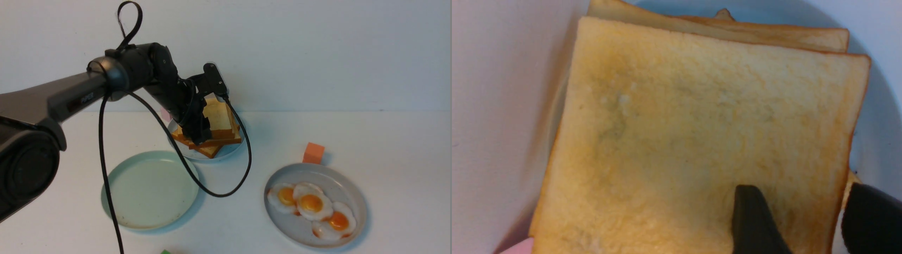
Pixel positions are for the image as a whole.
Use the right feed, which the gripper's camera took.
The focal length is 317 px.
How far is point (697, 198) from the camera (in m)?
0.116
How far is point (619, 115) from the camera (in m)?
0.124
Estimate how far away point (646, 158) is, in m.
0.122
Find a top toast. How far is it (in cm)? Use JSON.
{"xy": [698, 124], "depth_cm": 12.1}
